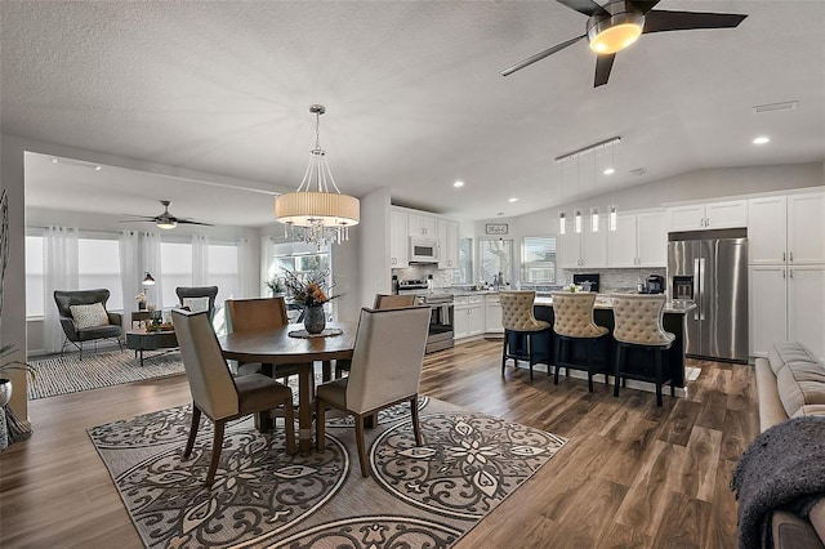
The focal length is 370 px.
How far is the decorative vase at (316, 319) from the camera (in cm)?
292.4
